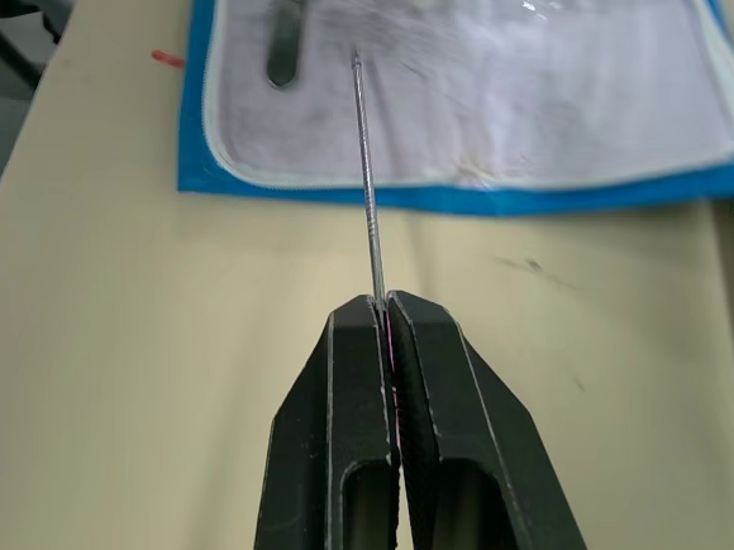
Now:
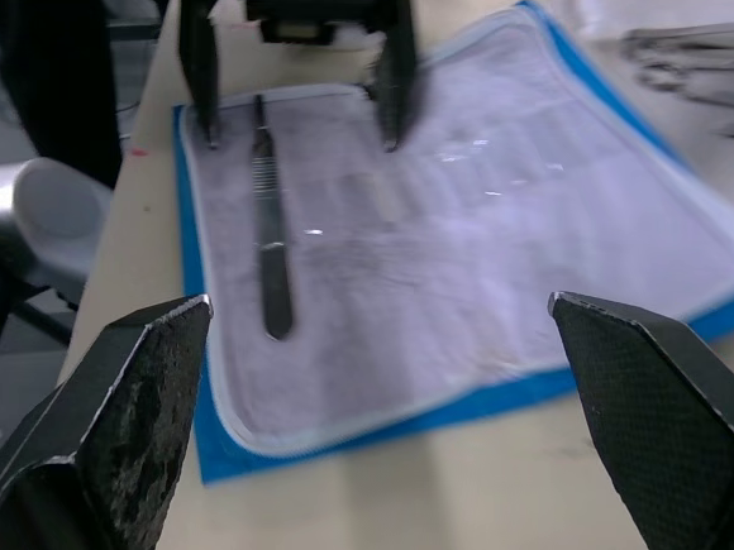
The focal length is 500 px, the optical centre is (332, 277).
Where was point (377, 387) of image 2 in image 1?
[359, 156]
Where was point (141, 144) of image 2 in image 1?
out of view
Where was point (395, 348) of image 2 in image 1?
[386, 127]
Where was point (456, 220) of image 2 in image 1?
[483, 27]
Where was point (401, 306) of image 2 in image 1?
[403, 92]
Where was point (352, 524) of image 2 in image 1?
[303, 263]
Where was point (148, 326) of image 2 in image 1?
on the gripper
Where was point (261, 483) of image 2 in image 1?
[230, 208]
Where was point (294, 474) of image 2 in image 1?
[262, 209]
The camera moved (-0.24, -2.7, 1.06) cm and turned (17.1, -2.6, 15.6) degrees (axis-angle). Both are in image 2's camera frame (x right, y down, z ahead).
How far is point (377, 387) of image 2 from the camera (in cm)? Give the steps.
Same point in image 1: (359, 156)
Lens distortion: small
Corrected for the turn = (359, 156) rotated by (-17.1, 2.6, -15.6) degrees = (368, 300)
Disparity in y = 300 - 387 = -87 px
Pixels from centre = 300 - 277 = 23 px
Depth = (focal length * move down - pixels from centre * move ahead) / disparity = (500 * (-2.7) - 23 * 1.06) / (-87) = (-1350 - 24.38) / (-87) = -1374.38 / (-87) = 15.8 cm
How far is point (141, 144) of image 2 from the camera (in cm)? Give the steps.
Same point in image 1: out of view, so can't triangulate
Depth by eye ~ 22.7 cm
